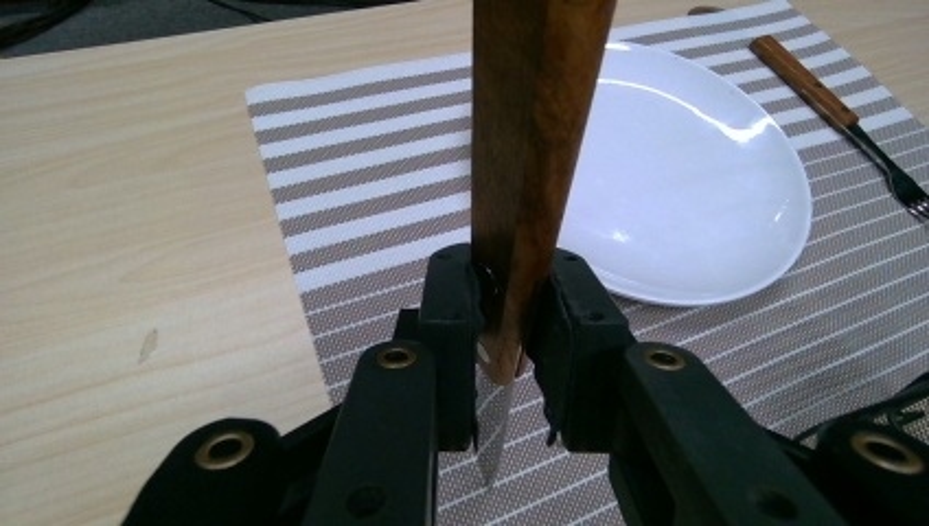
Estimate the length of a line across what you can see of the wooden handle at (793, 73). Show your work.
Physical size ≈ 9.5 cm
Edges: (758, 39), (850, 127)
Size in pixels = sqrt((850 - 758)^2 + (127 - 39)^2) = 127 px
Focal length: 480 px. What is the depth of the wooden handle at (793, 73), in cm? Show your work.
Depth = focal length * physical size / size in pixels = 480 * 9.5 / 127 = 35.9 cm
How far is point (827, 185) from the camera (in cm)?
30.6
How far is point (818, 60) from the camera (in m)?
0.373
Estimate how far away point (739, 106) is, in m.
0.312
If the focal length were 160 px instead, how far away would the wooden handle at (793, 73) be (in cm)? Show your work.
Depth = focal length * physical size / size in pixels = 160 * 9.5 / 127 = 12.0 cm
